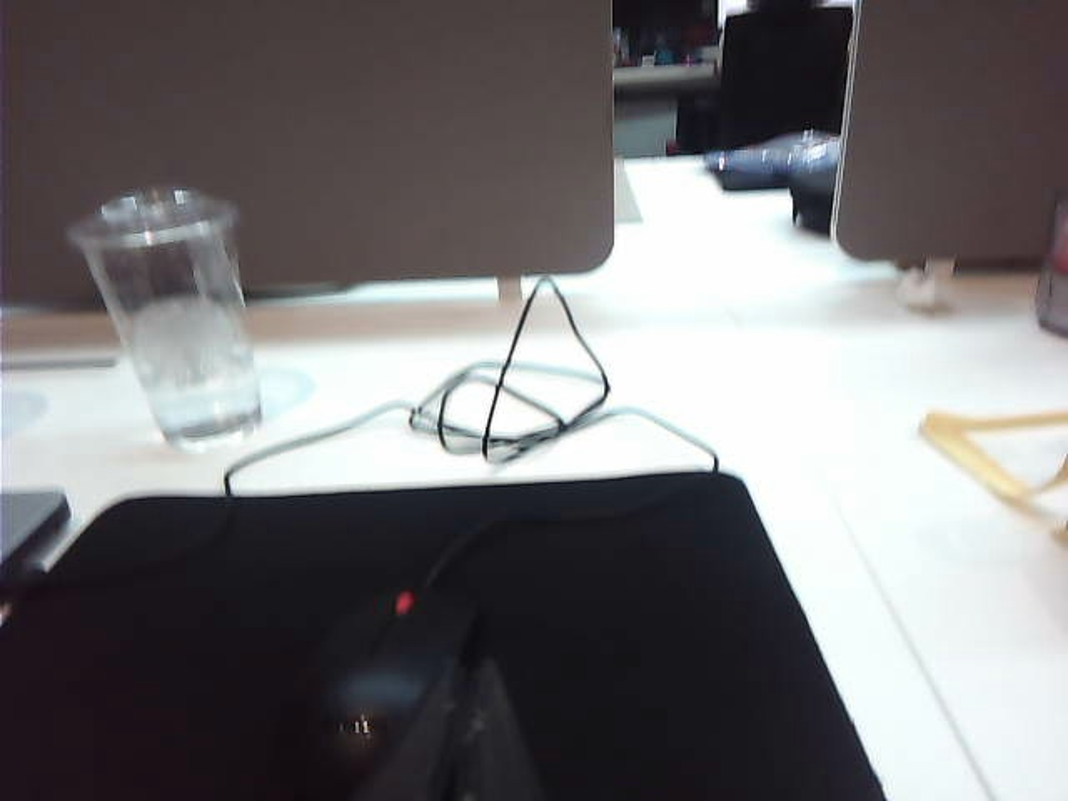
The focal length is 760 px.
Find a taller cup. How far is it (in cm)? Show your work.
Location: (174, 327)
Edges: (137, 190), (248, 431)
Apparent size = √((248 - 137)² + (431 - 190)²) = 265 px
True size ≈ 16.6 cm
Depth = focal length · true size / apparent size = 760 · 16.6 / 265 = 47.6 cm
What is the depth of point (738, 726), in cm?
27.7
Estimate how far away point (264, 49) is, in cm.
62.2
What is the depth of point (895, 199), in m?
0.669
